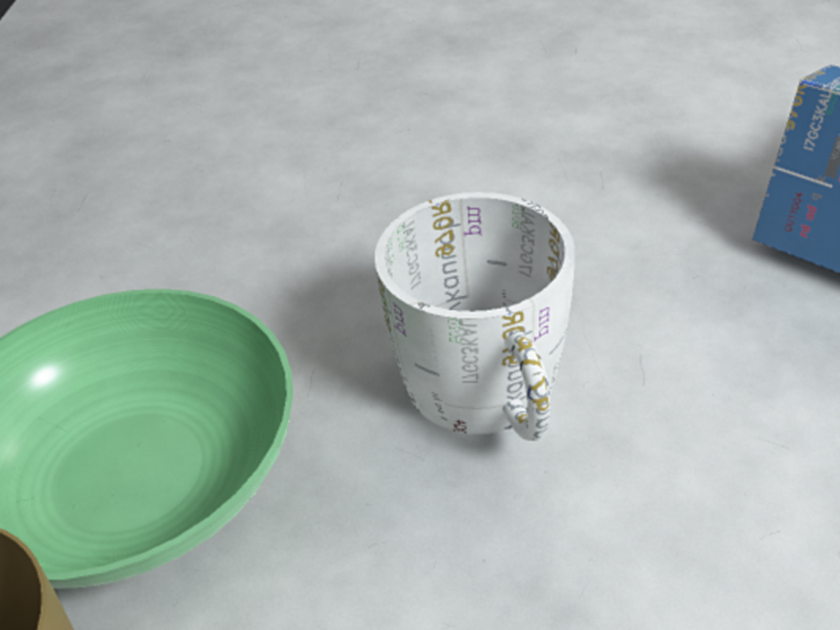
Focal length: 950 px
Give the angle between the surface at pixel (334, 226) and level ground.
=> about 0°
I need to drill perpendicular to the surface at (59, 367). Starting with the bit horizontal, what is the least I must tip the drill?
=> about 41°
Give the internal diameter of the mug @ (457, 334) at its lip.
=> about 0.08 m
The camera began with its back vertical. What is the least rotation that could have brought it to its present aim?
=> about 42°
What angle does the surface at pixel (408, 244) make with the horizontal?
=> about 88°
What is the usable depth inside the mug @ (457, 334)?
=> about 0.08 m
